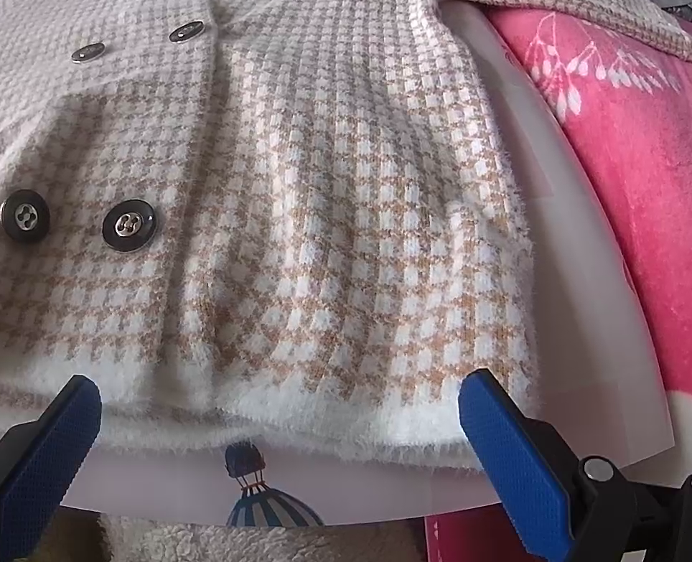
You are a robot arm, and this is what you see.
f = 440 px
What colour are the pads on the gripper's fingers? Blue
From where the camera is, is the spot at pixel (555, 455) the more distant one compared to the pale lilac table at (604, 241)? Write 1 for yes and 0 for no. 0
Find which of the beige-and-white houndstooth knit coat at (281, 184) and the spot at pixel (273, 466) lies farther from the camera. The beige-and-white houndstooth knit coat at (281, 184)
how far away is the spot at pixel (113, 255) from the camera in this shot 7.1 inches
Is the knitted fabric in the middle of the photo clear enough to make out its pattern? Yes, the pattern can be made out, though the image is a little soft.
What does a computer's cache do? It keeps recently or often used data close at hand so it can be reached faster.
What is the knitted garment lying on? It is lying on a pale board or tabletop with a printed picture on it.
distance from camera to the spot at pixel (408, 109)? 10.0 inches
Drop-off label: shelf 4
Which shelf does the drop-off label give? Shelf 4
